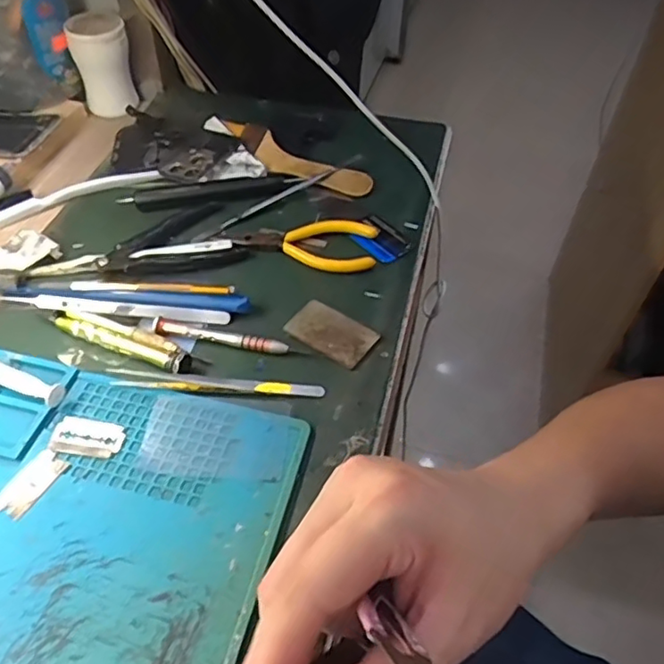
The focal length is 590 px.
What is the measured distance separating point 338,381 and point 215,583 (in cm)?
14.4

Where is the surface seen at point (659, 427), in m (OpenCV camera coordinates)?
(0.180, 0.052, 0.326)

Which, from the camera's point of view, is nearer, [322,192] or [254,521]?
[254,521]

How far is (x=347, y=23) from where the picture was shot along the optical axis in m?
0.785

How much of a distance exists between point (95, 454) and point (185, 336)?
9.7 centimetres

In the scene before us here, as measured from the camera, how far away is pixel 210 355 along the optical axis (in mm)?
401

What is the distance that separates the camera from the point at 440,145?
58.6 centimetres

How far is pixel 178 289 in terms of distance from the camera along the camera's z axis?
0.436 metres

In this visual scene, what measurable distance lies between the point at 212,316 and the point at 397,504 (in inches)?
10.22

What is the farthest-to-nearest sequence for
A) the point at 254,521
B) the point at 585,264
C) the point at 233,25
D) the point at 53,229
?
the point at 585,264 → the point at 233,25 → the point at 53,229 → the point at 254,521

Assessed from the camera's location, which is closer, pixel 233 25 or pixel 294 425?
pixel 294 425

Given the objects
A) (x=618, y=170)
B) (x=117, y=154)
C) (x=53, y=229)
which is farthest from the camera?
(x=618, y=170)

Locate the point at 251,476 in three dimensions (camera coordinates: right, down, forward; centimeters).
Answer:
(-4.7, 8.3, 34.3)

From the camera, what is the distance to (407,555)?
0.628 feet

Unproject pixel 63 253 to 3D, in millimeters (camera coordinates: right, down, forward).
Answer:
(-213, -63, 471)

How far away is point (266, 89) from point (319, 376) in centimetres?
41.7

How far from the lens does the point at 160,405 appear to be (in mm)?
372

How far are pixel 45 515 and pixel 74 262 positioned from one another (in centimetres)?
19.9

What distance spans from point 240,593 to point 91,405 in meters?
0.155

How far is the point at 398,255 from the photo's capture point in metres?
0.466

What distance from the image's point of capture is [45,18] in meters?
0.534

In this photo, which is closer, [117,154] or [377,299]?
[377,299]

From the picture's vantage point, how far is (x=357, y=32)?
80.3 cm
